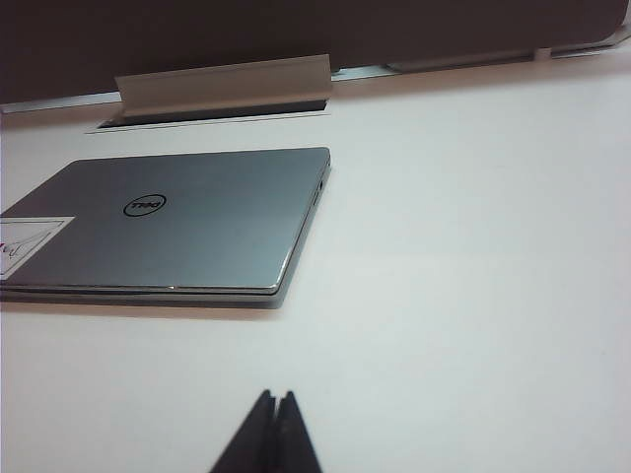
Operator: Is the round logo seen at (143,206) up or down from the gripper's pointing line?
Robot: down
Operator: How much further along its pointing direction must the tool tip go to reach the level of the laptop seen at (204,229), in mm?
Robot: about 261 mm
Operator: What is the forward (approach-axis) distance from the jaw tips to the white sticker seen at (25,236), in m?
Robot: about 0.284 m
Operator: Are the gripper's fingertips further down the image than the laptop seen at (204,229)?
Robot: yes
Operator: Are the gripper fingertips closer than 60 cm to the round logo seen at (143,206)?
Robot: yes
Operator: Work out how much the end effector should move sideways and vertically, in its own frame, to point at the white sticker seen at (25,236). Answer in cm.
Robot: left by 26.8 cm, then down by 13.5 cm
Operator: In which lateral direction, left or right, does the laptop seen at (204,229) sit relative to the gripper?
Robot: left
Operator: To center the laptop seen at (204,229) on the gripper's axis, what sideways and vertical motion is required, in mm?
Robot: left by 95 mm, then down by 112 mm
